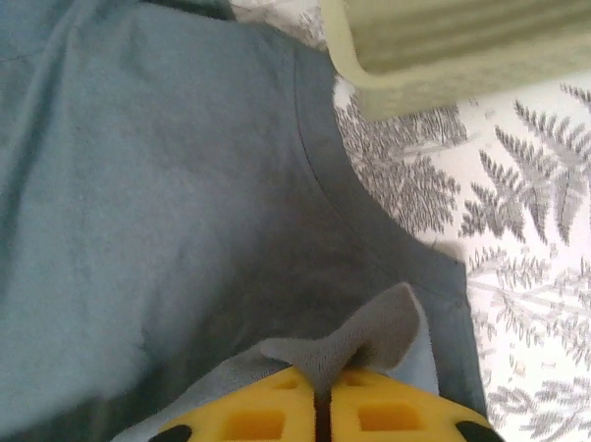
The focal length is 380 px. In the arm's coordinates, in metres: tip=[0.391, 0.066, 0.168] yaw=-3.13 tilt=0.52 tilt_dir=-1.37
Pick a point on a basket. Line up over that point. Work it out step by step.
Basket: at (410, 56)
Spot straight below the gripper: (344, 307)
Offset right in the image ~ 0.046 m
Offset up in the image ~ 0.159 m
Image right, in the arm's axes = (cos(yaw), sin(yaw)) = (cos(-3.13), sin(-3.13)) = (-1.000, -0.012)
Image up, in the arm's axes = (-sin(yaw), cos(yaw)) = (0.012, -1.000)
Move = offset right * image right + offset up * image up = 0.046 * (-1.000, -0.012) + 0.159 * (0.012, -1.000) = (-0.044, -0.160) m
Target = tip + move = (0.391, 0.066) + (-0.044, -0.160) = (0.347, -0.094) m
Length of the move = sqrt((-0.044)**2 + (-0.160)**2) = 0.166 m
Lined up already (within 0.02 m)? 0.166 >= 0.02, so no
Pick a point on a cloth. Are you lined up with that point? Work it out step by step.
Cloth: at (190, 220)
Spot straight below the gripper: (344, 307)
Offset right in the image ~ -0.100 m
Offset up in the image ~ 0.059 m
Image right, in the arm's axes = (cos(yaw), sin(yaw)) = (cos(-3.13), sin(-3.13)) = (-1.000, -0.012)
Image up, in the arm's axes = (-sin(yaw), cos(yaw)) = (0.012, -1.000)
Move = offset right * image right + offset up * image up = -0.100 * (-1.000, -0.012) + 0.059 * (0.012, -1.000) = (0.101, -0.058) m
Target = tip + move = (0.391, 0.066) + (0.101, -0.058) = (0.492, 0.008) m
Length of the move = sqrt(0.101**2 + (-0.058)**2) = 0.116 m
Lined up (within 0.02 m)? 0.116 >= 0.02, so no
